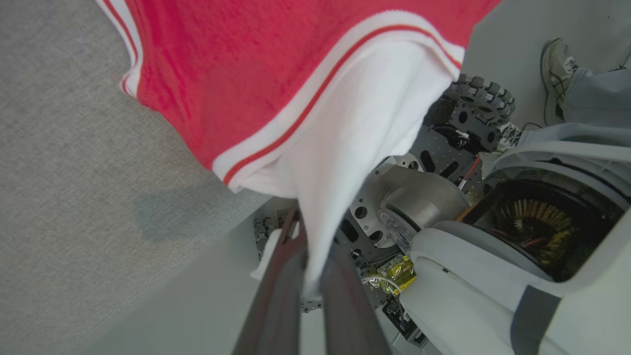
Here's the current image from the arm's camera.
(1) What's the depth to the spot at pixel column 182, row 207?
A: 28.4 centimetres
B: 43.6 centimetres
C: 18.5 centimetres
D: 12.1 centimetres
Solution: C
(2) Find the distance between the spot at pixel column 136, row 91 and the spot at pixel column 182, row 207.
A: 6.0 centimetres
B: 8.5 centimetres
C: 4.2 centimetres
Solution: B
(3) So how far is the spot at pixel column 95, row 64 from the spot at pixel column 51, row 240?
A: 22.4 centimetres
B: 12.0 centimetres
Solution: B
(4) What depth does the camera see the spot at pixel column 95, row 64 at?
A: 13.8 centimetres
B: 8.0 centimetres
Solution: A
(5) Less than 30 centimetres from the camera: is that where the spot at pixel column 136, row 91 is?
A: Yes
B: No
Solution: A
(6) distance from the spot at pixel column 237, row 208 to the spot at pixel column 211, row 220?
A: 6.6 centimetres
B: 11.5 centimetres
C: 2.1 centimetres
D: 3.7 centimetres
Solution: C
